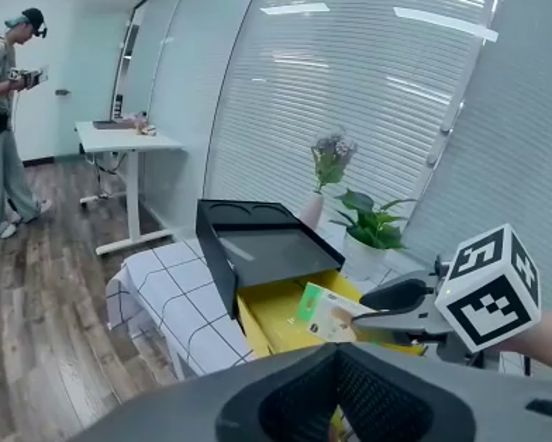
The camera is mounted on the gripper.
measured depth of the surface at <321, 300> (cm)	26
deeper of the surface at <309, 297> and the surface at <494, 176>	surface at <494, 176>
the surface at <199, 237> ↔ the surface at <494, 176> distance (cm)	80
